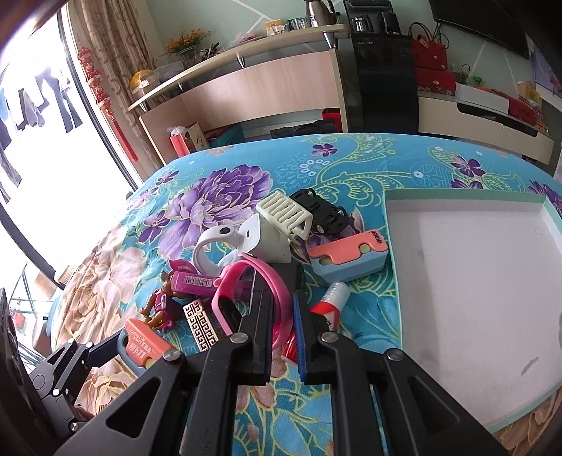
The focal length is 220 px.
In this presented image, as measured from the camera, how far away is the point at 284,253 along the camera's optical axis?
18.8 centimetres

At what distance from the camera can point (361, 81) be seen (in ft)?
2.77

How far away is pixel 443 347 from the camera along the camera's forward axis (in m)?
0.11

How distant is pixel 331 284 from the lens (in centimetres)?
17.4

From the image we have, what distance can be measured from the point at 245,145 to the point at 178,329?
0.40 m

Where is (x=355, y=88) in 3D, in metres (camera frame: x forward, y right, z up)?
(1.063, 0.485, 0.984)

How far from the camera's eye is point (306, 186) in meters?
0.28

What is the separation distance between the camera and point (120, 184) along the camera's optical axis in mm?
1394

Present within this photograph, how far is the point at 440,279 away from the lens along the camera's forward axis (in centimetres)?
14.9

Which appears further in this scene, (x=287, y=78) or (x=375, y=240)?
(x=287, y=78)

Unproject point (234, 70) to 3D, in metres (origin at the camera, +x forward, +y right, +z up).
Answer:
(1.223, -0.348, 1.292)

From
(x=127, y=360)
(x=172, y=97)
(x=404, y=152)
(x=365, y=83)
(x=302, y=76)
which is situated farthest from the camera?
(x=172, y=97)

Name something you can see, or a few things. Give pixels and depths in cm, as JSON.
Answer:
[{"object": "pink wristband", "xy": [270, 280], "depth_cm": 12.6}, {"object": "red tube", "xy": [326, 305], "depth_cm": 15.2}, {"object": "cream comb", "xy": [284, 210], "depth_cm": 19.8}, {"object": "patterned bar", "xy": [200, 322], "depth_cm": 16.9}, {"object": "black toy car", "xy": [319, 207], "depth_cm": 22.3}, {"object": "white watch stand", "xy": [245, 241], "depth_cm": 18.1}]

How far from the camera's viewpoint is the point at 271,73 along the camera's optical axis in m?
1.07

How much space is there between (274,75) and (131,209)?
4.071ft

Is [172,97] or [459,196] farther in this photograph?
[172,97]

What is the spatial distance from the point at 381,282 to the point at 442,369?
9.4cm

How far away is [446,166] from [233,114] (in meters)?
1.53
